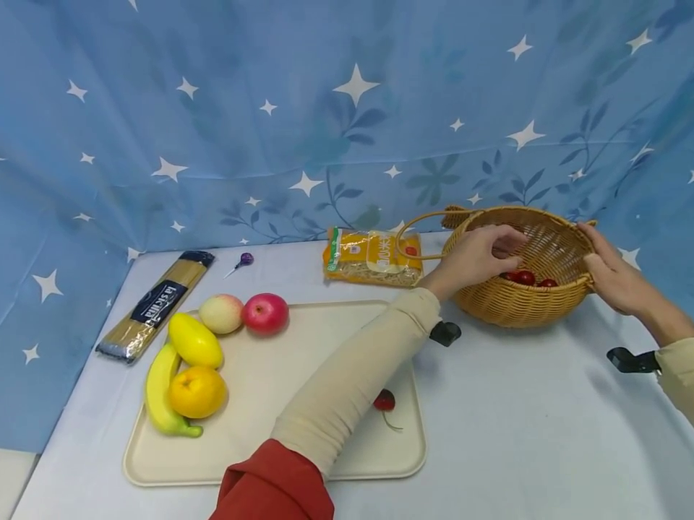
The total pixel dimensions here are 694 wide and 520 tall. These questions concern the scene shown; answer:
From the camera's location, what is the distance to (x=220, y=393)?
1.662 feet

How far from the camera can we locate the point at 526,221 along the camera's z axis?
64.4 centimetres

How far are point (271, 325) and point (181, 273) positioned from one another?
0.866 feet

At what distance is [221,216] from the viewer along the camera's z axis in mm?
682

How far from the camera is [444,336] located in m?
0.437

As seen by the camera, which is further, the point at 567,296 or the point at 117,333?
the point at 117,333

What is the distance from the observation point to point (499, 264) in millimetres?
460

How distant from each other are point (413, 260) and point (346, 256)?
0.426 feet

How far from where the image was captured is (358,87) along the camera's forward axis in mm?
467

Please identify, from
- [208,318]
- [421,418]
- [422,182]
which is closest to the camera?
[421,418]

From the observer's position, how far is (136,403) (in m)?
0.539

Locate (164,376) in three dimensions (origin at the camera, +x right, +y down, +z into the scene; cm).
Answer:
(-28.4, 20.1, 51.9)

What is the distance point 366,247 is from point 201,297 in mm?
343

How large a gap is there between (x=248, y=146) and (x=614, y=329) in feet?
2.271

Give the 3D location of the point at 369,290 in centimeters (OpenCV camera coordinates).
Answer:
(4.3, 6.6, 65.9)

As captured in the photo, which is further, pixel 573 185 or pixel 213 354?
pixel 573 185

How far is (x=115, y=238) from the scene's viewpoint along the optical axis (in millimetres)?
677

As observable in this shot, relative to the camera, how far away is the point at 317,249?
762 mm

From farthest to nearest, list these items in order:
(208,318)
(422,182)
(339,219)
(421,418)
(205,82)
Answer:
(339,219) → (422,182) → (208,318) → (421,418) → (205,82)

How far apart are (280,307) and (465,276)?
0.312 m

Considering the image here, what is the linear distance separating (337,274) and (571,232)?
1.346 ft

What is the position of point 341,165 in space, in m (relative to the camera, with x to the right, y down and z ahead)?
(-0.011, -0.186, 0.602)

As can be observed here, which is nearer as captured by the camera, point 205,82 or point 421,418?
point 205,82
